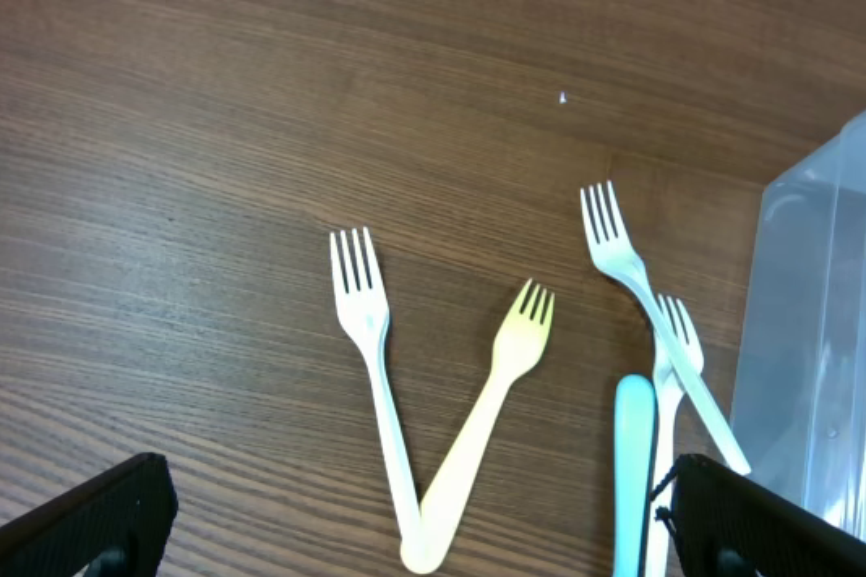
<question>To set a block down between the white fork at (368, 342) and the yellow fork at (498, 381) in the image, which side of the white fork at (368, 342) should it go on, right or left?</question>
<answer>Right.</answer>
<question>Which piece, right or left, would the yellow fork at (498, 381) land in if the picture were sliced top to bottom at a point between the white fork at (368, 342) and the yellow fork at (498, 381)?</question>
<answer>Right.</answer>
